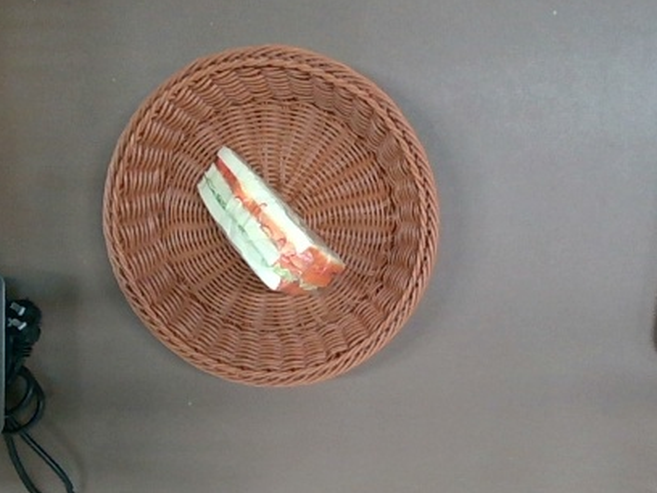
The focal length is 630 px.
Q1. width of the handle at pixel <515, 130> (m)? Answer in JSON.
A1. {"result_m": null}

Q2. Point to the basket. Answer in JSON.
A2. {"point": [158, 308]}

